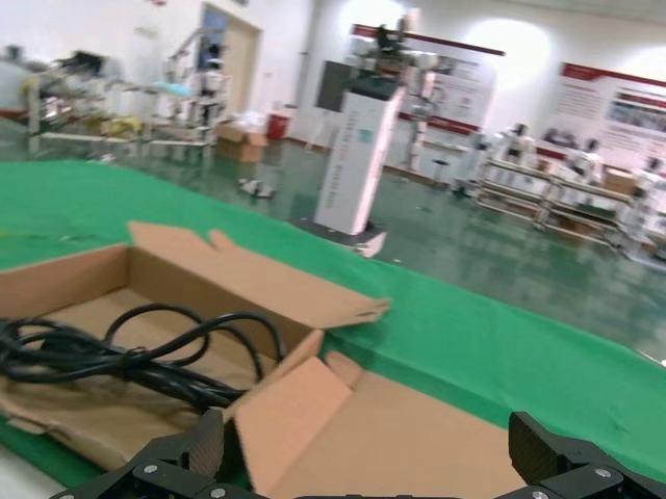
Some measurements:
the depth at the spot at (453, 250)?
12.6 ft
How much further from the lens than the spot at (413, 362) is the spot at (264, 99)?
19.6 ft
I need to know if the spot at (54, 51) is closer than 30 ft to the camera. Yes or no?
yes
